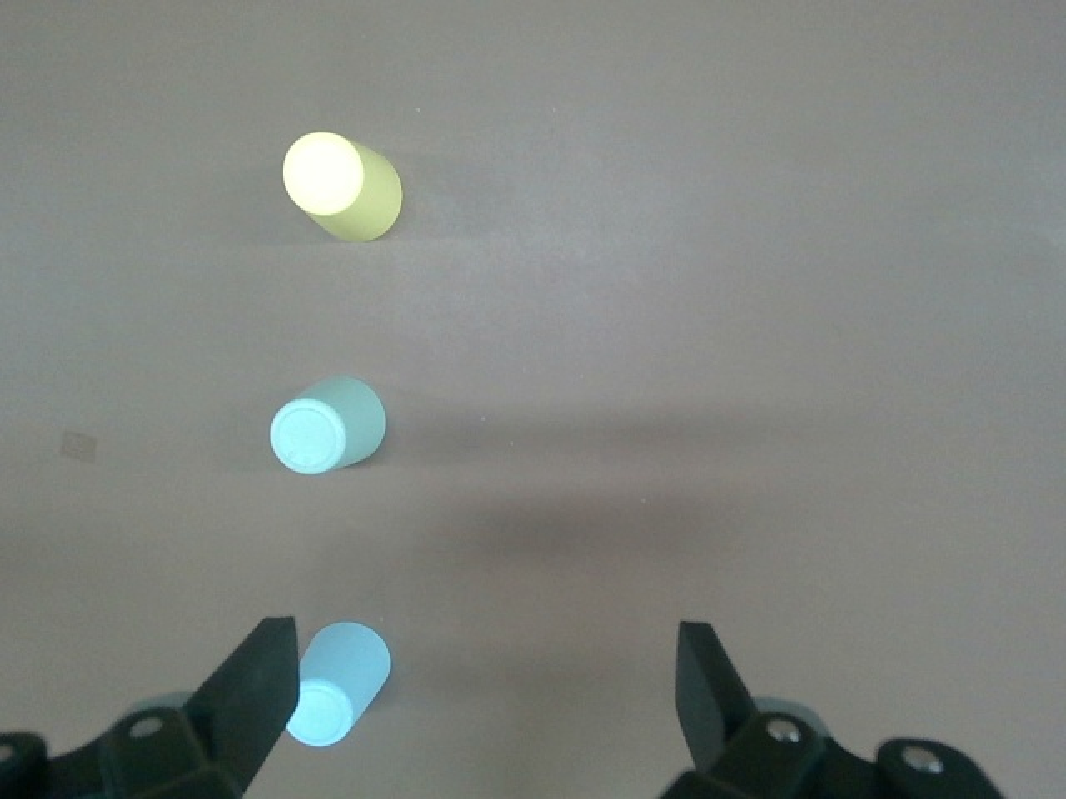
Looking at the yellow cup at pixel (342, 183), how wide is it? Roughly is fine. Use a full sentence. -> A gripper closing on the yellow cup at pixel (342, 183) needs an opening of about 6 centimetres.
Quick one: is the light blue cup at pixel (330, 428) under 14 centimetres wide? Yes or no? -> Yes
Check the length of the light blue cup at pixel (330, 428). Roughly is fine. Use a full sentence. -> Judging from the image, the light blue cup at pixel (330, 428) is about 10 centimetres long.
The yellow cup at pixel (342, 183) — real length? Roughly is fine. Use a full sentence. -> Based on the photo, the length of the yellow cup at pixel (342, 183) is estimated at 10 centimetres.
